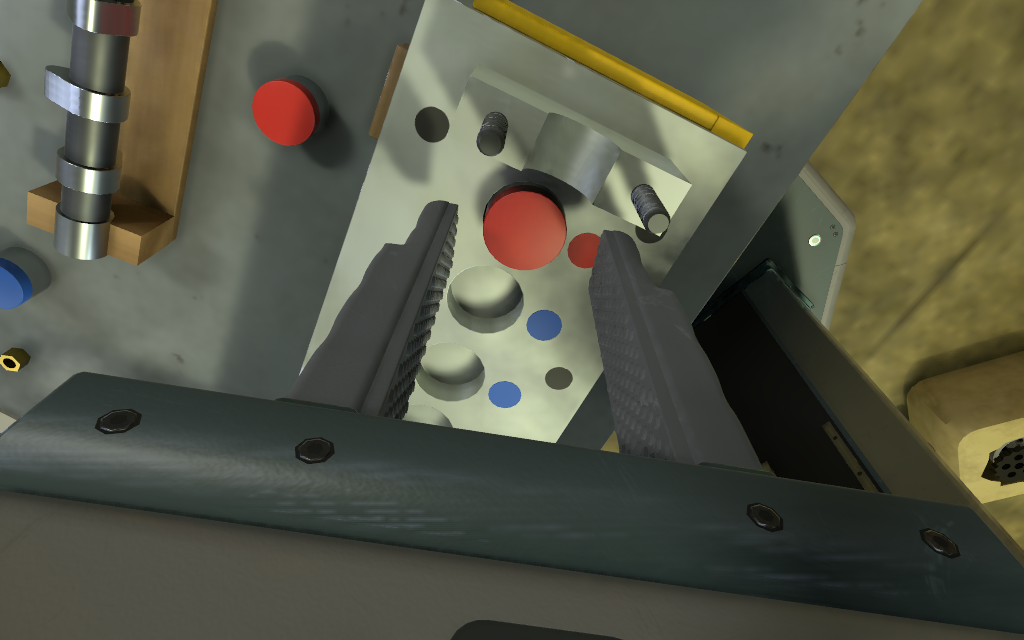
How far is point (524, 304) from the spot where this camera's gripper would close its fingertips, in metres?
0.050

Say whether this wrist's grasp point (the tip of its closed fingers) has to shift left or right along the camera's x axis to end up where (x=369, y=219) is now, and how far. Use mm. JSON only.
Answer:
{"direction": "left", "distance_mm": 64}

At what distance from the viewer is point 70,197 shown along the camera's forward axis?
11.81 inches

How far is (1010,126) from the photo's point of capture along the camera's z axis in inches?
45.08

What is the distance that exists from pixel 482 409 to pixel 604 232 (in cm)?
12.1

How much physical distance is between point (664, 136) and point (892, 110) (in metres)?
1.206

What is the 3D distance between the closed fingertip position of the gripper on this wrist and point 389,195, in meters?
0.064

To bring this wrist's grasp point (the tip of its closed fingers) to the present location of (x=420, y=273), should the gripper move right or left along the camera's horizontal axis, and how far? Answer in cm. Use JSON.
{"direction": "left", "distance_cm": 2.8}

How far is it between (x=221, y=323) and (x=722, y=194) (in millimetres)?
340

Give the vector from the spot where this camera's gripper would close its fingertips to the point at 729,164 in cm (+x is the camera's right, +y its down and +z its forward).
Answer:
(7.9, -3.4, 1.4)

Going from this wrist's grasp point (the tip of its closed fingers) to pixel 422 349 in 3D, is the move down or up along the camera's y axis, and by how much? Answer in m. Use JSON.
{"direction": "down", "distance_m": 0.034}

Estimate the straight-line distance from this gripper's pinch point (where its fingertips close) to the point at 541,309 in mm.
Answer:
53

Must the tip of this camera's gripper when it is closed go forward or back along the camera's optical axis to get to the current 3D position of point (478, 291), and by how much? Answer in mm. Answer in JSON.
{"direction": "forward", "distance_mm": 60}

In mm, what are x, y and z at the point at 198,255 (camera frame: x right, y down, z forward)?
(-203, -42, 372)

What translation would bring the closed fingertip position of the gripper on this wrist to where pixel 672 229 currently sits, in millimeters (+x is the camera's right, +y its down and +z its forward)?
(61, -11, 28)

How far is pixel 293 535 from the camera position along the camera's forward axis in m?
0.061

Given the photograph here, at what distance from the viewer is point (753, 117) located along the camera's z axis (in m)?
0.320

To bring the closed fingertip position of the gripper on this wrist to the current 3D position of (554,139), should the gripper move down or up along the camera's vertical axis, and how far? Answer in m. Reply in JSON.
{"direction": "up", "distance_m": 0.036}

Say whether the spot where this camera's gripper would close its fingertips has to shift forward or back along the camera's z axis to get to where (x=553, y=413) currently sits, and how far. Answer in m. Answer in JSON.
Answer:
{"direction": "forward", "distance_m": 0.076}

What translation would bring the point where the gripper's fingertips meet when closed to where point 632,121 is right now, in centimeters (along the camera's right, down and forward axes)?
(4.0, -4.8, 0.7)
